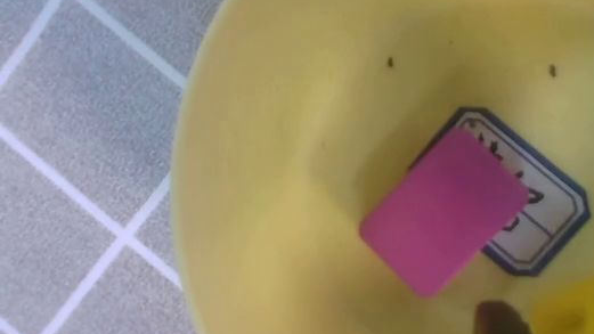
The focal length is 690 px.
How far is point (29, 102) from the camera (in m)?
0.170
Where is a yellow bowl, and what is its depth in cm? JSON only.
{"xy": [346, 47], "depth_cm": 15.2}
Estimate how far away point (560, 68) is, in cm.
15.2
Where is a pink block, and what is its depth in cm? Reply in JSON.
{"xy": [457, 197], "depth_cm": 14.7}
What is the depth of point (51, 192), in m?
0.171
